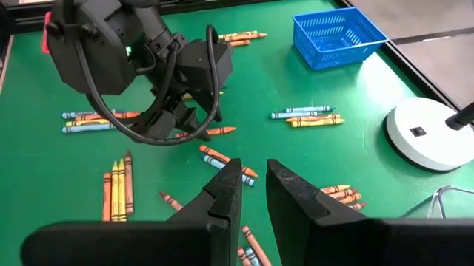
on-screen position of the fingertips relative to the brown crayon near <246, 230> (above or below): above
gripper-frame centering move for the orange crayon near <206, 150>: 5.3 cm to the left, 9.5 cm down
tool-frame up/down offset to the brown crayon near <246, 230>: 16.2 cm down
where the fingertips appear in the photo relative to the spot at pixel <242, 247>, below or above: above
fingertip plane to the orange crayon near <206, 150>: 22.4 cm
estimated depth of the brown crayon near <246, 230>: 29.5 cm
